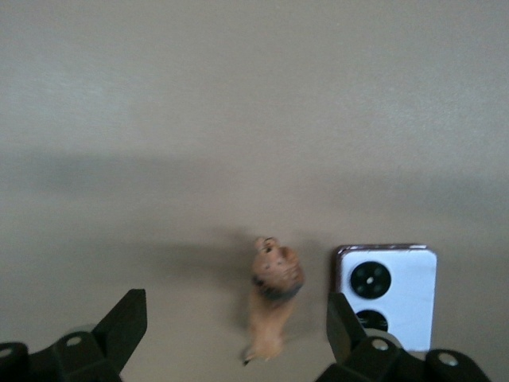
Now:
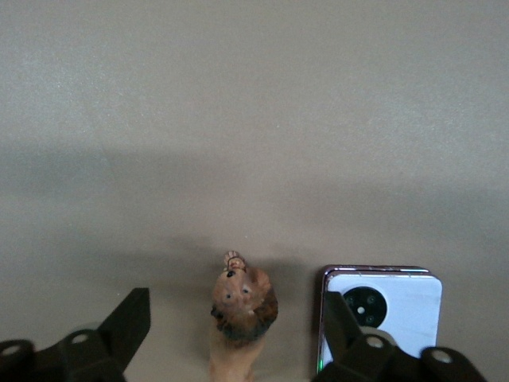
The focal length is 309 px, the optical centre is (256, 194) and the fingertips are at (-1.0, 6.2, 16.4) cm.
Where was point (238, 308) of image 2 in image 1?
[275, 275]
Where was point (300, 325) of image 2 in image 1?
[320, 295]
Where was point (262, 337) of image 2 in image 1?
[292, 299]
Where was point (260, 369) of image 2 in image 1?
[288, 333]
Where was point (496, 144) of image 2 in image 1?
[478, 139]
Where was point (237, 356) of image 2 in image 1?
[273, 316]
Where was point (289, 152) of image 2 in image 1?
[306, 153]
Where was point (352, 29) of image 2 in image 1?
[353, 50]
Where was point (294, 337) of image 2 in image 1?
[316, 306]
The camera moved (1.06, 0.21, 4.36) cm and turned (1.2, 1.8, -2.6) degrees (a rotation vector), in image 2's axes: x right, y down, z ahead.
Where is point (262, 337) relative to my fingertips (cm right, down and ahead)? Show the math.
Same point in image 1: (292, 299)
Lens distortion: small
Corrected for the turn = (292, 299) rotated by (-1.2, -1.8, 2.6) degrees = (277, 307)
Shift in y = 307 − 337 = -30 px
Pixels from centre = 307 − 194 = 113 px
Depth = (focal length × move down − pixels from centre × move ahead) ÷ shift = (309 × 0.21 − 113 × 4.36) ÷ (-30) = (64.89 − 492.68) ÷ (-30) = -427.79 ÷ (-30) = 14.3 cm
Right of the camera = (x − centre x) × depth ÷ focal length = (262 − 256) × 14.3 ÷ 309 = 0.3 cm
Down from the camera = (y − centre y) × depth ÷ focal length = (337 − 194) × 14.3 ÷ 309 = 6.6 cm
From the fingertips = (right, down, depth) − fingertips = (0.3, 6.6, 14.3) − (-1.0, 6.2, 16.4) = (1.3, 0.4, -2.1) cm
Would the fingertips close on that exact spot? yes
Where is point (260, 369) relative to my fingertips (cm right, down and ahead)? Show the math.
Same point in image 1: (288, 333)
Lens distortion: small
Corrected for the turn = (288, 333) rotated by (-1.2, -1.8, 2.6) degrees = (272, 342)
Shift in y = 342 − 369 = -27 px
Pixels from centre = 342 − 194 = 148 px
Depth = (focal length × move down − pixels from centre × move ahead) ÷ shift = (309 × 0.21 − 148 × 4.36) ÷ (-27) = (64.89 − 645.28) ÷ (-27) = -580.39 ÷ (-27) = 21.5 cm
Right of the camera = (x − centre x) × depth ÷ focal length = (260 − 256) × 21.5 ÷ 309 = 0.3 cm
Down from the camera = (y − centre y) × depth ÷ focal length = (369 − 194) × 21.5 ÷ 309 = 12.2 cm
From the fingertips = (right, down, depth) − fingertips = (0.3, 12.2, 21.5) − (-1.0, 6.2, 16.4) = (1.3, 6.0, 5.1) cm
Would the fingertips close on that exact spot? no
